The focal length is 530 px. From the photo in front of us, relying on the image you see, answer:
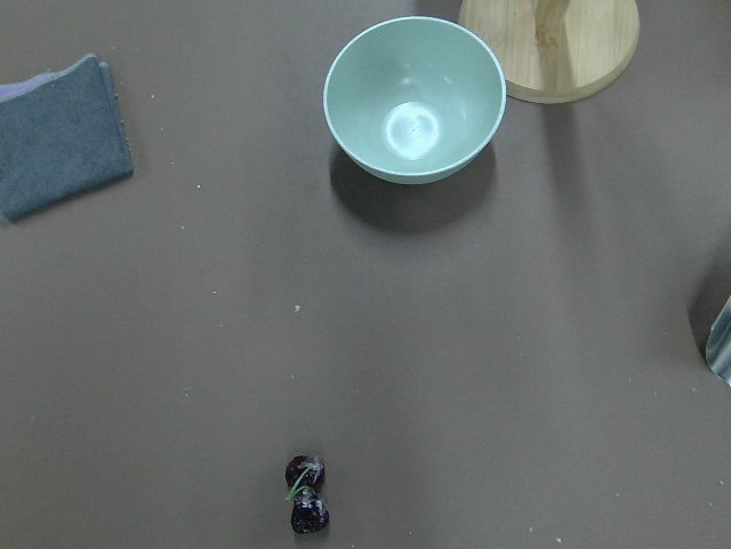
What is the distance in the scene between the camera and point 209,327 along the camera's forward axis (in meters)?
0.418

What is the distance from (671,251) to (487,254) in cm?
13.7

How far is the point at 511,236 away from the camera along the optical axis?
414mm

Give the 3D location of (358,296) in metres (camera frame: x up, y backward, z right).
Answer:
(-0.019, -0.413, -0.007)

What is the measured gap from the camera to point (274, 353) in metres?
0.408

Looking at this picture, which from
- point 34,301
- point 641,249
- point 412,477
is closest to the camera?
point 412,477

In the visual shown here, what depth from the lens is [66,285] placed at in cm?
43.8

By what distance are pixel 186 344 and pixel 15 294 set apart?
15.8 centimetres

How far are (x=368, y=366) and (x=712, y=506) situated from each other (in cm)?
25.2

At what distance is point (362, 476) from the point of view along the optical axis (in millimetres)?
380

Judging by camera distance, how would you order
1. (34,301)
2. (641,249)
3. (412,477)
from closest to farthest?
(412,477), (641,249), (34,301)

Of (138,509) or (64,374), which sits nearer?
(138,509)

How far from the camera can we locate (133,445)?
40.0 centimetres

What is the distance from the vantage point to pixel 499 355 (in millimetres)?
392

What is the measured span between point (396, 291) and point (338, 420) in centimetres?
10.7

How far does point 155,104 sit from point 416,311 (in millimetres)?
298

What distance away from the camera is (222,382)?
0.406 meters

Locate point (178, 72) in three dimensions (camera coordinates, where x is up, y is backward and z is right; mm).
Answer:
(182, -481, -171)

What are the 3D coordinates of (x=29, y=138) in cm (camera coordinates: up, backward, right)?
(11.8, -46.5, -29.8)

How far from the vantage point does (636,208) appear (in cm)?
41.0

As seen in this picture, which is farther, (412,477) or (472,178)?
(472,178)

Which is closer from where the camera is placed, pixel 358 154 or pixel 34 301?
pixel 358 154

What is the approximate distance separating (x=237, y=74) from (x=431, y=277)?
0.833 ft
